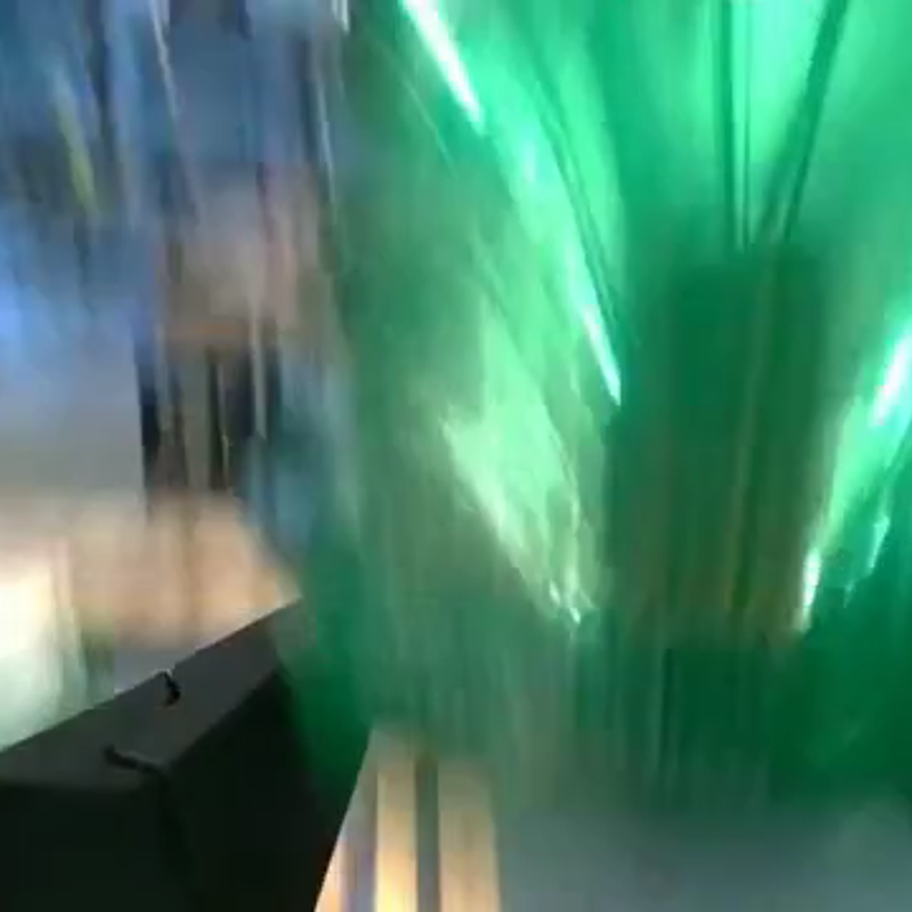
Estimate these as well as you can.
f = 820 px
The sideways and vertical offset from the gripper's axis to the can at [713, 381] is 0.3 cm to the right and 3.8 cm up.
